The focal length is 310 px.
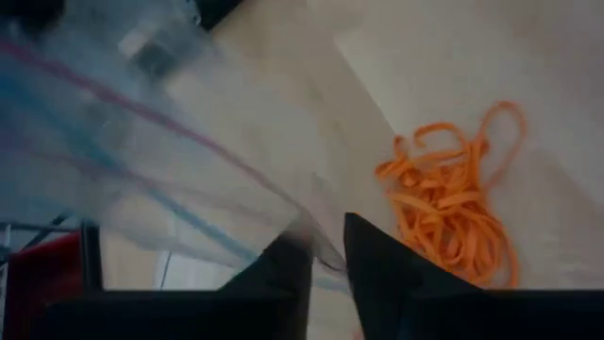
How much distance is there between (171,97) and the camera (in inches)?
19.22

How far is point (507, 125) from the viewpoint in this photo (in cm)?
25.1

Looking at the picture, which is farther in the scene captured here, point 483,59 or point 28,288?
point 28,288

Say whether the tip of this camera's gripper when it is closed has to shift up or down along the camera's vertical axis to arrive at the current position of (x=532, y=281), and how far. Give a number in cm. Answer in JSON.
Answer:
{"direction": "down", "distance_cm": 6.0}

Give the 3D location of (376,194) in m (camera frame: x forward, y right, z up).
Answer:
(0.291, 0.069, -0.020)

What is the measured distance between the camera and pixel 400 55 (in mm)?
314

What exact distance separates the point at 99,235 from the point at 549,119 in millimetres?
612

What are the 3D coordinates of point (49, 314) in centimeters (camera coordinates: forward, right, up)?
(3.6, -3.0, -1.7)

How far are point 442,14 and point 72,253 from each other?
1.486m

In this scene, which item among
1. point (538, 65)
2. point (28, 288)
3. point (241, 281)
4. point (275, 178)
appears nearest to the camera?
point (241, 281)

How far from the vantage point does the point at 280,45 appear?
40.3 cm

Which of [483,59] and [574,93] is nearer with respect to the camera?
[574,93]

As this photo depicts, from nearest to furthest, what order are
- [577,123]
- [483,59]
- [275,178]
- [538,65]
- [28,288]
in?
[577,123] → [538,65] → [483,59] → [275,178] → [28,288]

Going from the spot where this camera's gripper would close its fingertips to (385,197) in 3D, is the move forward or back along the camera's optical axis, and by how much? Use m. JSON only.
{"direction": "forward", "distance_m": 0.176}

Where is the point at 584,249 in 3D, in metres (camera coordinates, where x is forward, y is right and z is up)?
(0.209, 0.194, -0.053)

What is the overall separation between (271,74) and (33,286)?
4.903 ft

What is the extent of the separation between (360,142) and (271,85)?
152 mm

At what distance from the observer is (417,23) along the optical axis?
31.4 centimetres

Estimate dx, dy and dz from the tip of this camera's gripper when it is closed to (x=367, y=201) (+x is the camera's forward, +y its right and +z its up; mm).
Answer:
(184, 51, -9)

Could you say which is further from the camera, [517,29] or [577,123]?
[517,29]

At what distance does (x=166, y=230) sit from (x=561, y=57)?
467 mm

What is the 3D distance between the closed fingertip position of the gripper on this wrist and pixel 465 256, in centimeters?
17.1

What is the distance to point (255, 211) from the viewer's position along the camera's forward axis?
1.172 feet

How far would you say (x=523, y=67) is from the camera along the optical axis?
0.839ft

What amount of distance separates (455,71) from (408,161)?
9.7cm

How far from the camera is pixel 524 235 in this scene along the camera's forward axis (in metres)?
0.228

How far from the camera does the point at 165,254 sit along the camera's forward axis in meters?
0.413
